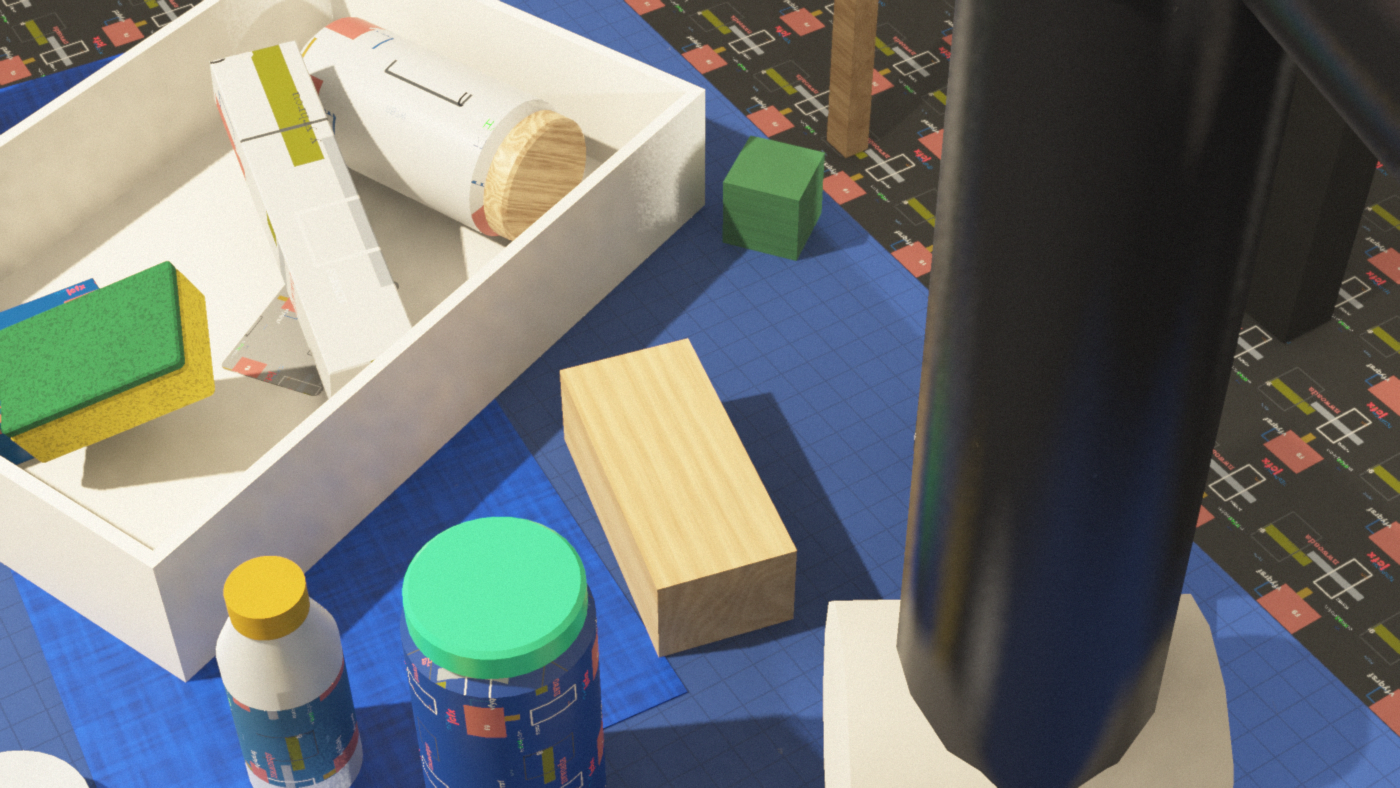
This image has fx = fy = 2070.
Straight-line distance, the jar @ <503, 659> to the sponge @ <105, 362>: 12 inches.
Straight-line distance, the block @ <677, 497> to the box @ <309, 211>: 10 inches.
The 3D distance between the surface at <829, 540> and the surface at <553, 56> comes to 12 inches.
The surface at <553, 56> lies at roughly 43 inches from the camera.
The camera is separated from the block @ <677, 497> by 35 inches.
The distance between the lens and the jar @ <503, 659> is 28 inches.
Out of the sponge @ <105, 362> and the surface at <86, 237>, the one further from the camera is the surface at <86, 237>.
Measured point to point, the surface at <587, 68> and the surface at <307, 121> are 6 inches apart.
